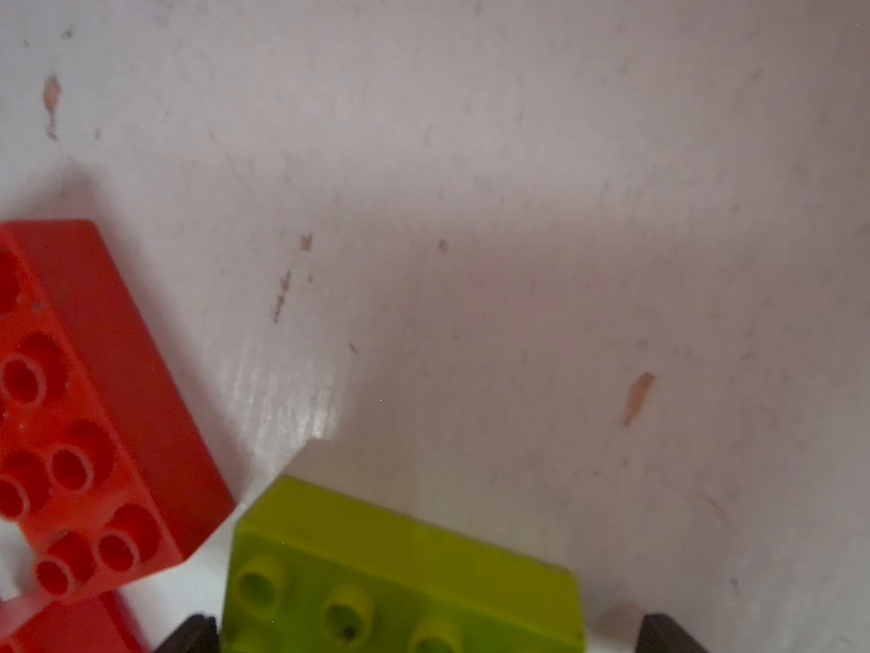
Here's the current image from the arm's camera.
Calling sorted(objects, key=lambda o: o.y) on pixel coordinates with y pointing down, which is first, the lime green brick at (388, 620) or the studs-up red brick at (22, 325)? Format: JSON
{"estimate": "the studs-up red brick"}
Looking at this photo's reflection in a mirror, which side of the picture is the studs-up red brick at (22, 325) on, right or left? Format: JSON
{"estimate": "right"}
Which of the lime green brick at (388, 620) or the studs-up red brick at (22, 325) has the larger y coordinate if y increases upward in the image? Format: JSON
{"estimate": "the studs-up red brick"}
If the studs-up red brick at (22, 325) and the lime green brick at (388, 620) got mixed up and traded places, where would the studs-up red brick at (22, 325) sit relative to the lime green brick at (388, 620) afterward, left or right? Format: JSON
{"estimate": "right"}
